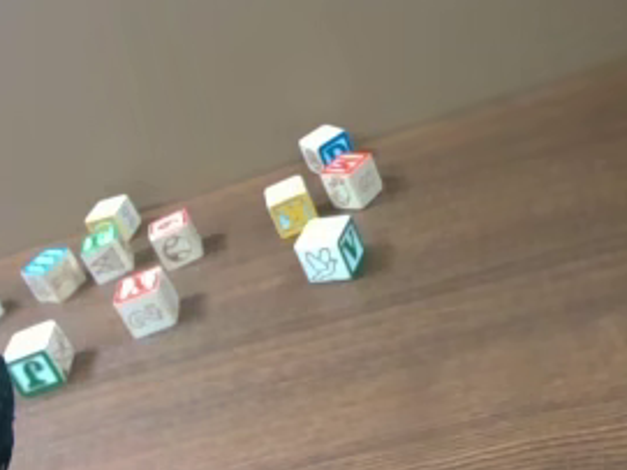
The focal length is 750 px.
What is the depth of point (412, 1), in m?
0.59
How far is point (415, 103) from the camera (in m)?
0.63
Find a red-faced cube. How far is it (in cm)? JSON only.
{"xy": [348, 177], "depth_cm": 53.3}
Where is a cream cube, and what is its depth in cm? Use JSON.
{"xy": [146, 302], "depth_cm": 48.2}
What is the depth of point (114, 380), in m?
0.46
